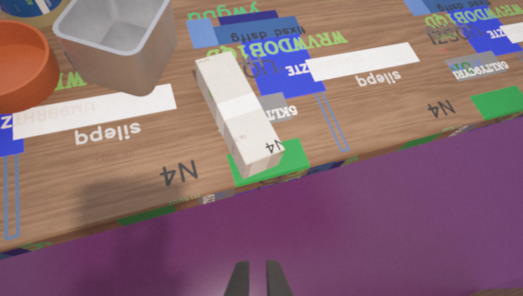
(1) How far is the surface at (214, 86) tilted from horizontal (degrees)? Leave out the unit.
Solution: 0
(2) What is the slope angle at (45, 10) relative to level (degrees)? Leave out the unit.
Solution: 89
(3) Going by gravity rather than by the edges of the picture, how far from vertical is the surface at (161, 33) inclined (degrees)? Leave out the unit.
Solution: 0
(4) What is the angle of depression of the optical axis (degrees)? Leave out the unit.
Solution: 63
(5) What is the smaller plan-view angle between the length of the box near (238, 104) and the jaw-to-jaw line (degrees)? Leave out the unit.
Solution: 65
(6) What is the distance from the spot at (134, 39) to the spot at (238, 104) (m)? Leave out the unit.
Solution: 0.15
